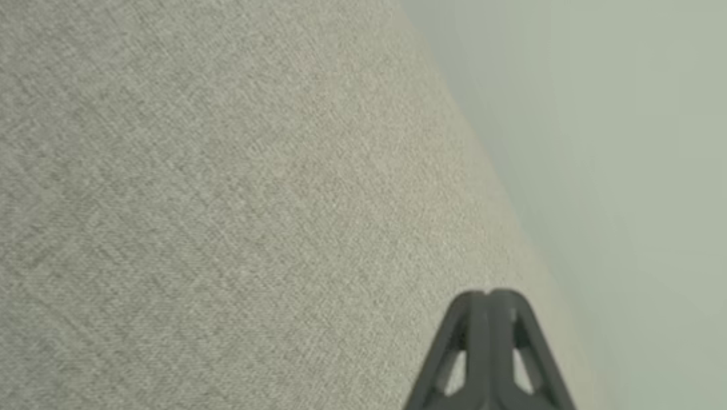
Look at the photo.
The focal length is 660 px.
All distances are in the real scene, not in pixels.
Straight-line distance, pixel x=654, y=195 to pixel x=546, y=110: 6.3 inches.
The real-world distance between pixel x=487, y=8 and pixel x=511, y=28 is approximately 1.3 inches.
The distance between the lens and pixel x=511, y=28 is 27.0 inches.
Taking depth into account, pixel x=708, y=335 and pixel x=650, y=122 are 11.7 inches apart.
